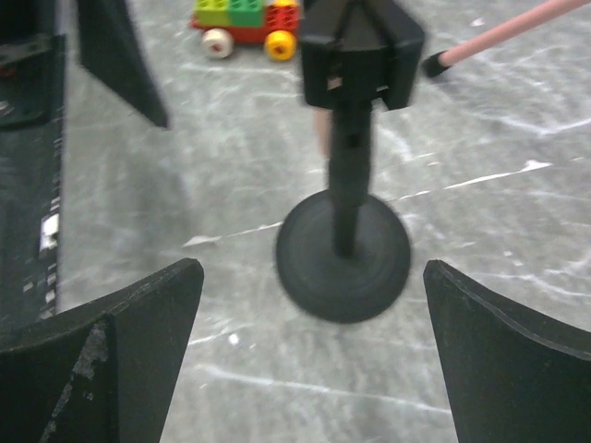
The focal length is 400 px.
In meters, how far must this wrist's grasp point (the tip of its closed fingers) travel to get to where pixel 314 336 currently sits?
0.167

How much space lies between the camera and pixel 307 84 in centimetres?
12.9

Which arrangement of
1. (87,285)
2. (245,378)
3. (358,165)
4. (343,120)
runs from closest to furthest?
(343,120) < (358,165) < (245,378) < (87,285)

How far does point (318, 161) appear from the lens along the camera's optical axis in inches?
14.22

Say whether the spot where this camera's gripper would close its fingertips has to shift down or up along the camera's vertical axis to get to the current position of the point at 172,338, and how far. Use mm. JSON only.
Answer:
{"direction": "down", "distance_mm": 18}

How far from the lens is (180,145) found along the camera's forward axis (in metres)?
0.381

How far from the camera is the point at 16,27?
0.787ft

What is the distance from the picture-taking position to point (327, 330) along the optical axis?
30.2cm

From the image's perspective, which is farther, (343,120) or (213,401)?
(213,401)

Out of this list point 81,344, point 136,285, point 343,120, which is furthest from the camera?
point 343,120

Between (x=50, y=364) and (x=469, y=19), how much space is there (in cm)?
47.7

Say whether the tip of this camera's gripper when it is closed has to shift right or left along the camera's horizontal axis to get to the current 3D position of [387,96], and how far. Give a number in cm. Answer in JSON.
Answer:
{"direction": "right", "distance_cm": 2.4}

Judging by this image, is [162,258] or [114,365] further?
[162,258]

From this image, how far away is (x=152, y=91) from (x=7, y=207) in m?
0.210

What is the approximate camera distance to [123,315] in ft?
0.322

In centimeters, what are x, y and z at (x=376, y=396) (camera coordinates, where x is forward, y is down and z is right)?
(28.1, 12.5, 5.8)

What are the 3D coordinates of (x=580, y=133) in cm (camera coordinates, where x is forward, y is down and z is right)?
(34.9, -8.2, 26.4)

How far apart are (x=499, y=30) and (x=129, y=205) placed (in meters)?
0.341

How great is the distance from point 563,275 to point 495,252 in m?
0.055

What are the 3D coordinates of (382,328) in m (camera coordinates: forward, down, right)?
(0.299, 0.081, 0.066)

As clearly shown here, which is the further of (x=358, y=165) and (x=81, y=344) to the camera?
(x=358, y=165)

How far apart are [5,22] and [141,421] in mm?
240

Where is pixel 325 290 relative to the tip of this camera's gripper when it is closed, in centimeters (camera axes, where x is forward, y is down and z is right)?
(15.3, 3.4, 1.7)

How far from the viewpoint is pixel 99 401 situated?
0.088 meters

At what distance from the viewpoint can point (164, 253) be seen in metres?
0.340

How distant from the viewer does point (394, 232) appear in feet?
1.027

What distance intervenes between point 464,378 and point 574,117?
0.362 m
